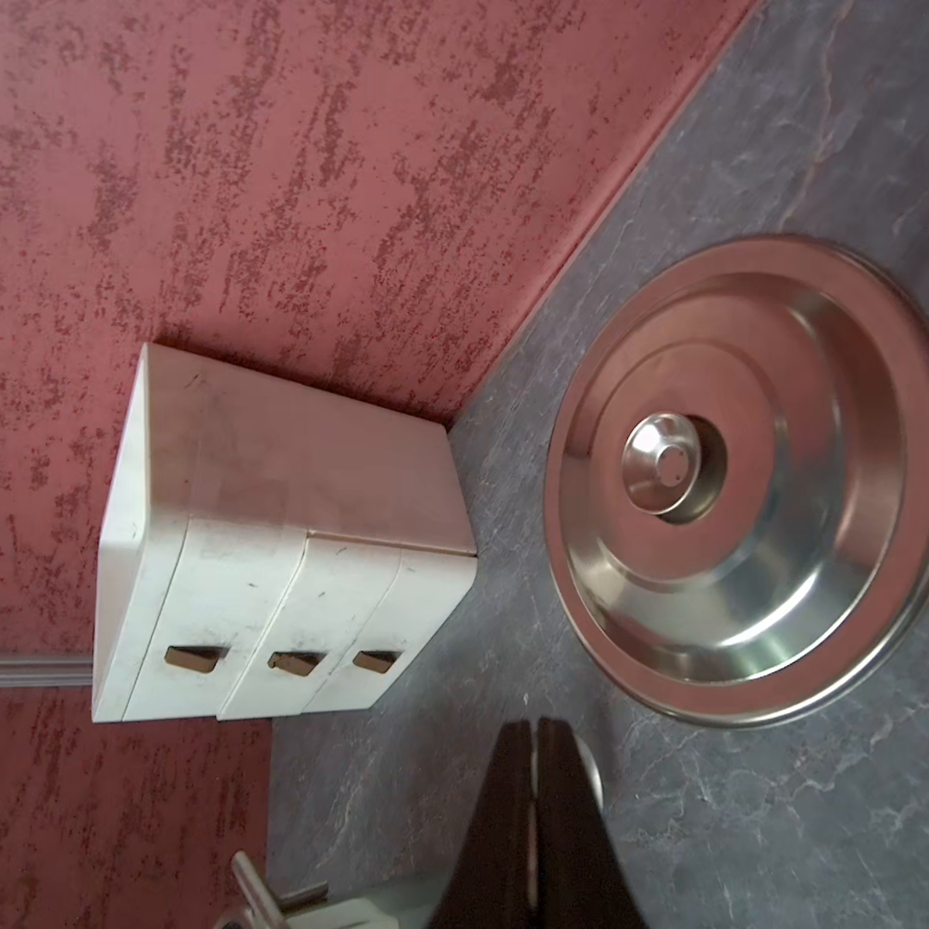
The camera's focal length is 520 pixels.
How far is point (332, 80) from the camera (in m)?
0.35
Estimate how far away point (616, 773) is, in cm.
31.7
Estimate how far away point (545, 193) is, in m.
0.44
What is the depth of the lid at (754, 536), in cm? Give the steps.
Real span ≈ 24.6 cm
Endpoints: (754, 239), (754, 724)
Span in pixels = 724 - 239 = 485 px
Distance = focal length × real span / span in pixels = 520 × 24.6 / 485 = 26.4 cm
